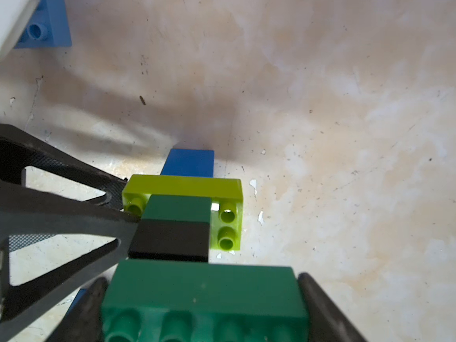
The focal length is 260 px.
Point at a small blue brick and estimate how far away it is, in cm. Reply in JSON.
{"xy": [191, 163], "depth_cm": 17.7}
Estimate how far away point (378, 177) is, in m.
0.187
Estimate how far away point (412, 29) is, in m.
0.159
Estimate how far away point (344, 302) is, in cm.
22.1
